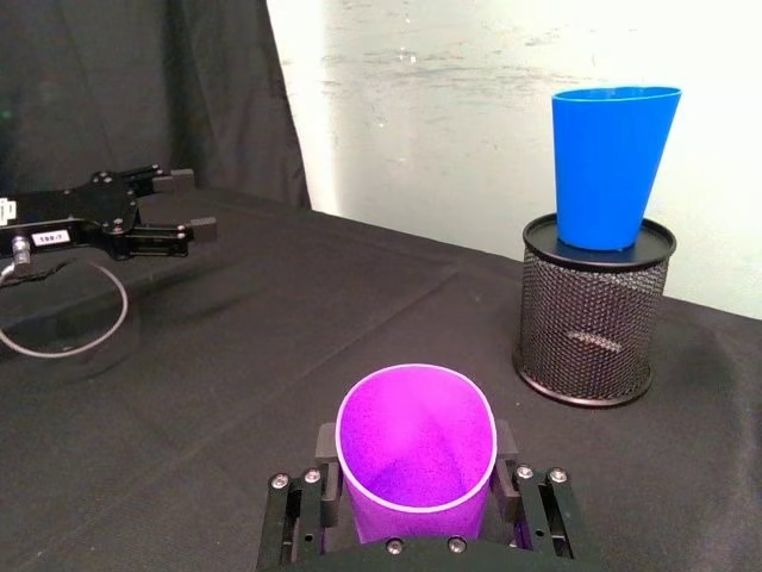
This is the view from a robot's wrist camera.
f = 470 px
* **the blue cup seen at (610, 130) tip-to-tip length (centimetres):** 9.3
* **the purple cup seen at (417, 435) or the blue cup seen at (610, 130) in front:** purple cup
